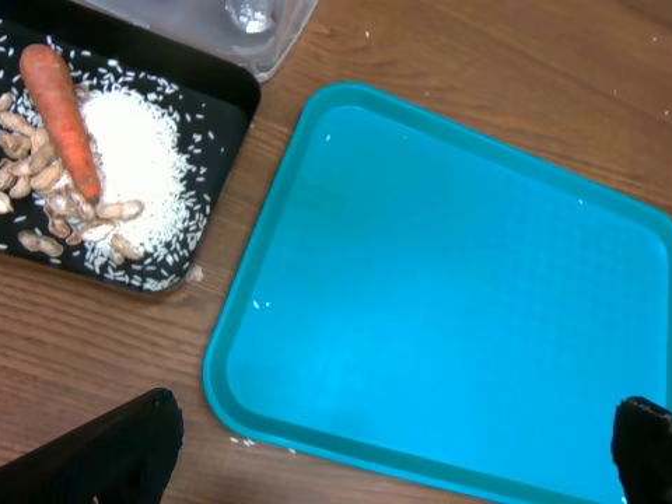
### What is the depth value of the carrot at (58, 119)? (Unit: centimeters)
30.9

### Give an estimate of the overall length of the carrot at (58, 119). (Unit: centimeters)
11.9

